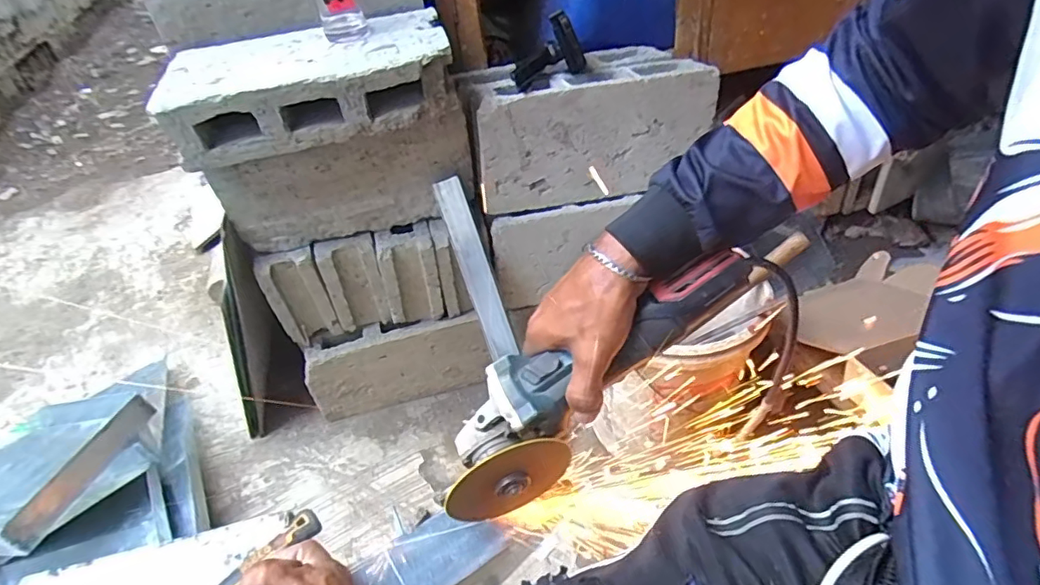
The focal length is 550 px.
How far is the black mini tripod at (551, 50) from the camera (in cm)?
85.2
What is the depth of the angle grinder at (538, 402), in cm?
42.9
